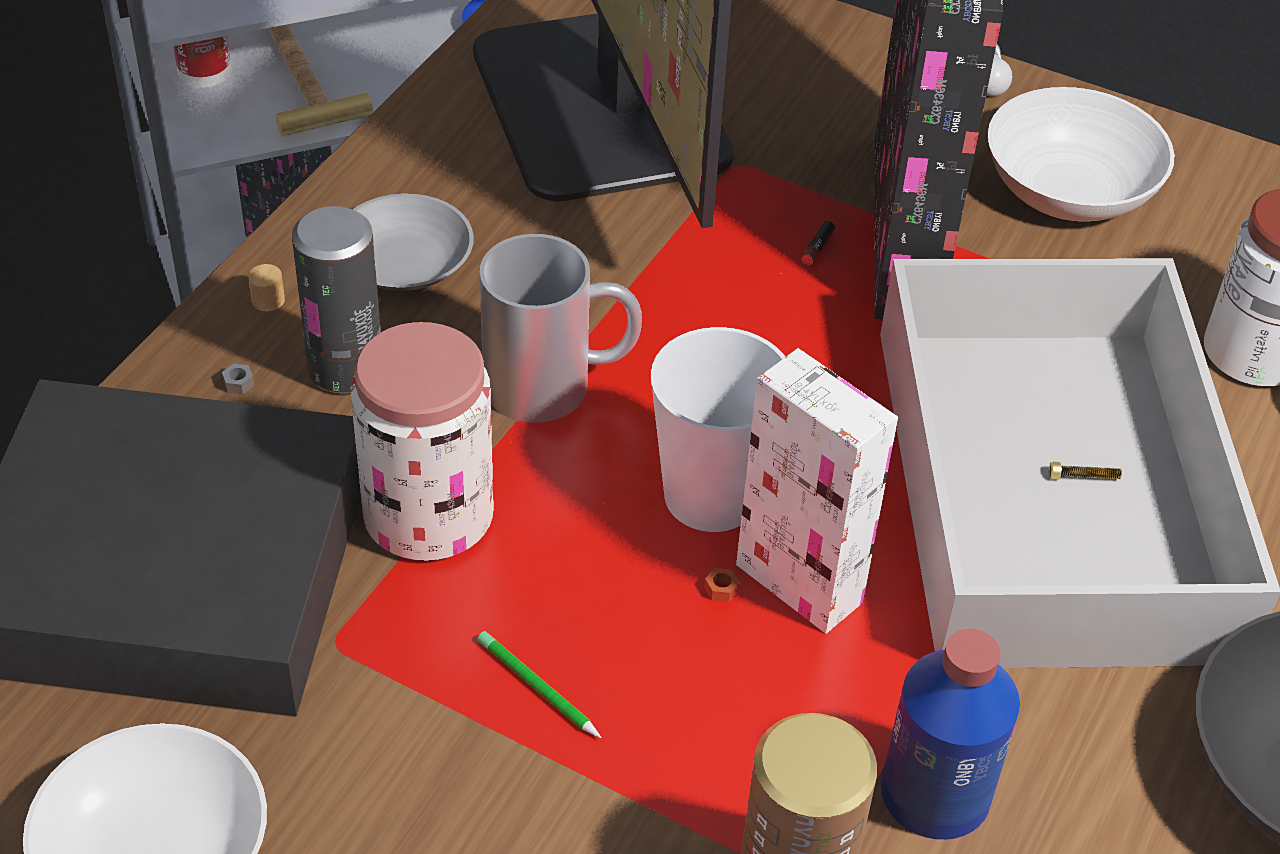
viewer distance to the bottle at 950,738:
1.12 meters.
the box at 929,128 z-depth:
1.35 meters.
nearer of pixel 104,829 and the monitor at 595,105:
Pixel 104,829.
